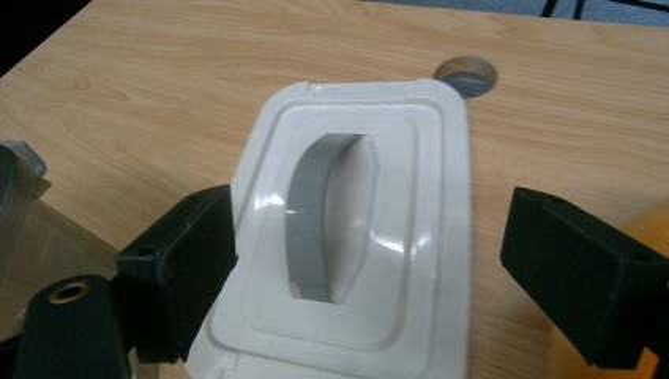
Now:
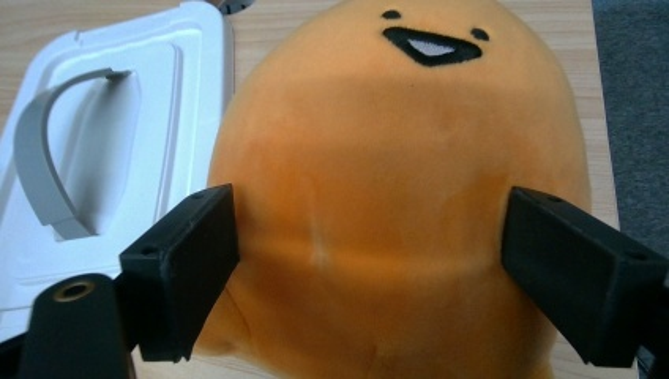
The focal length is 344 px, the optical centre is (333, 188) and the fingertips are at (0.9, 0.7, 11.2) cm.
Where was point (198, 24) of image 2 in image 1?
[437, 105]
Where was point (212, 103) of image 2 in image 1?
[459, 195]
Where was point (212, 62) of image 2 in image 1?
[456, 149]
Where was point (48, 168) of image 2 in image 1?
[319, 233]
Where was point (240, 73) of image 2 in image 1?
[479, 165]
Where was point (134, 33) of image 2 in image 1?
[368, 97]
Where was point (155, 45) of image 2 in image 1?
[388, 113]
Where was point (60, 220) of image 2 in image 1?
[310, 284]
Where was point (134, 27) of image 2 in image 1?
[368, 91]
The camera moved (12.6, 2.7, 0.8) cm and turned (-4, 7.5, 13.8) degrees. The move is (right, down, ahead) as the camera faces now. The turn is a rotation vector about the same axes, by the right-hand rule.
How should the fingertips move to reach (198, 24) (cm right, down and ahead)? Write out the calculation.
Same point in image 1: (437, 105)
Lens distortion: small
Without the rotation = (437, 105) rotated by (4, -7.5, -13.8) degrees = (366, 65)
Parallax in x = 366 - 198 = 168 px
Pixels from centre = 366 - 333 = 33 px
Depth = (focal length × move right - pixels from centre × move ahead) / parallax = (344 × 12.6 - 33 × 0.8) / 168 = (4334.4 - 26.4) / 168 = 4308 / 168 = 25.6 cm
Right of the camera ≈ -10.2 cm
Down from the camera ≈ -12.3 cm
Offset = (right, down, depth) - fingertips = (-10.2, -12.3, 25.6) - (0.9, 0.7, 11.2) = (-11.1, -13.0, 14.4) cm
Between the fingers? no
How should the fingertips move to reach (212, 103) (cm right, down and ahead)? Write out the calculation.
Same point in image 1: (459, 195)
Lens distortion: small
Without the rotation = (459, 195) rotated by (4, -7.5, -13.8) degrees = (406, 147)
Parallax in x = 406 - 212 = 194 px
Pixels from centre = 406 - 333 = 73 px
Depth = (focal length × move right - pixels from centre × move ahead) / parallax = (344 × 12.6 - 73 × 0.8) / 194 = (4334.4 - 58.4) / 194 = 4276 / 194 = 22.0 cm
Right of the camera = (x - centre x) × depth / focal length = (212 - 333) × 22.0 / 344 = -7.7 cm
Down from the camera = (y - centre y) × depth / focal length = (103 - 188) × 22.0 / 344 = -5.4 cm
Offset = (right, down, depth) - fingertips = (-7.7, -5.4, 22.0) - (0.9, 0.7, 11.2) = (-8.6, -6.1, 10.8) cm
Between the fingers? no
